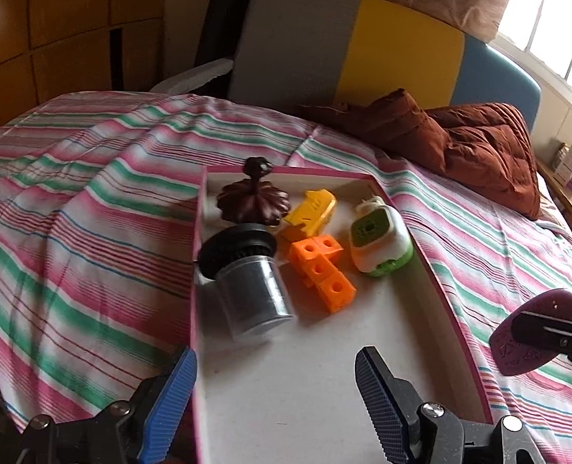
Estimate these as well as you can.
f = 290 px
1. From where the camera is, is the spot at pixel (180, 119) the more distant one compared to the spot at pixel (207, 368)? (Y/N)
Y
2. which one is more distant the spot at pixel (114, 311) or the spot at pixel (239, 423)
the spot at pixel (114, 311)
3. The spot at pixel (78, 371) is how far from the camera? (Unit: millimeters)
144 millimetres
